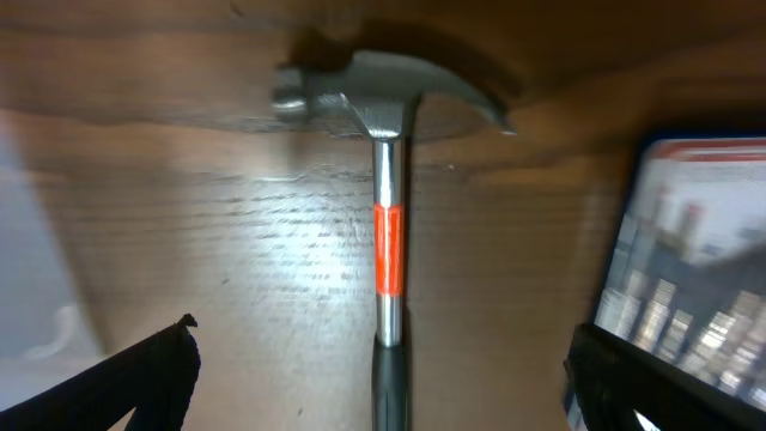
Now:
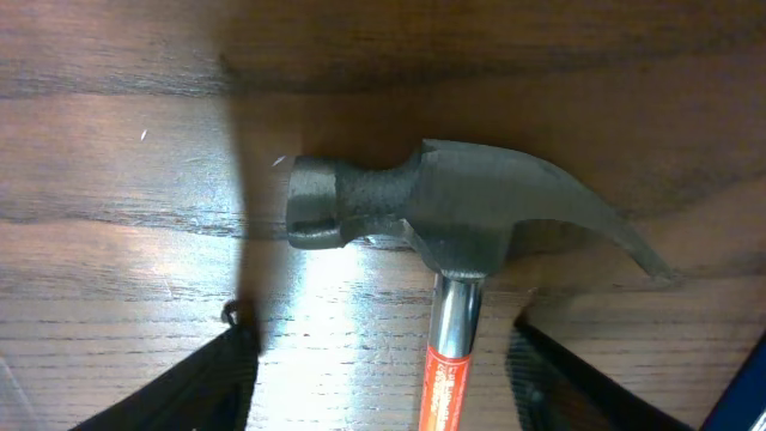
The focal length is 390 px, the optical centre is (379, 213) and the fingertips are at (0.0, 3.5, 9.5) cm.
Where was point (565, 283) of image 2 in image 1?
[469, 161]
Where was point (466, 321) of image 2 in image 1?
[394, 176]
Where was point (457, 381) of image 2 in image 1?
[393, 227]
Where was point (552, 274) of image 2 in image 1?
[459, 155]
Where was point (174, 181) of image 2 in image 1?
[204, 91]
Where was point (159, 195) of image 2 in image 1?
[195, 102]
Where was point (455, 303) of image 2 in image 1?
[384, 161]
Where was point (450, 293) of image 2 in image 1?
[380, 154]
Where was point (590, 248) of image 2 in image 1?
[481, 132]
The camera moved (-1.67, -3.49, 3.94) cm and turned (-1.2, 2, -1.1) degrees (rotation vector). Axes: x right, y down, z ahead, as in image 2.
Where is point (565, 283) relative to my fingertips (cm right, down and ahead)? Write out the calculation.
In image 1: (469, 161)
Lens distortion: small
Without the rotation = (469, 161) rotated by (1.2, -2, 1.1) degrees = (456, 155)
Parallax in y = 155 − 283 = -128 px
Pixels from centre = 155 − 213 = -58 px
Depth = (focal length × move down − pixels from centre × move ahead) / parallax = (390 × (-3.49) − (-58) × 3.94) / (-128) = (-1361.1 − (-228.52)) / (-128) = -1132.58 / (-128) = 8.8 cm
Right of the camera = (x − centre x) × depth / focal length = (565 − 379) × 8.8 / 390 = 4.2 cm
Down from the camera = (y − centre y) × depth / focal length = (283 − 213) × 8.8 / 390 = 1.6 cm
Offset = (right, down, depth) − fingertips = (4.2, 1.6, 8.8) − (0.0, 3.5, 9.5) = (4.2, -1.9, -0.7) cm
Is that point where the fingertips would close? no
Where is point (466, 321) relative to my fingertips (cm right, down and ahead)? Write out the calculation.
In image 1: (394, 176)
Lens distortion: small
Without the rotation = (394, 176) rotated by (1.2, -2, 1.1) degrees = (381, 168)
Parallax in y = 168 − 321 = -153 px
Pixels from centre = 168 − 213 = -45 px
Depth = (focal length × move down − pixels from centre × move ahead) / parallax = (390 × (-3.49) − (-45) × 3.94) / (-153) = (-1361.1 − (-177.3)) / (-153) = -1183.8 / (-153) = 7.7 cm
Right of the camera = (x − centre x) × depth / focal length = (466 − 379) × 7.7 / 390 = 1.7 cm
Down from the camera = (y − centre y) × depth / focal length = (321 − 213) × 7.7 / 390 = 2.1 cm
Offset = (right, down, depth) − fingertips = (1.7, 2.1, 7.7) − (0.0, 3.5, 9.5) = (1.7, -1.4, -1.8) cm
Is that point where the fingertips would close? no
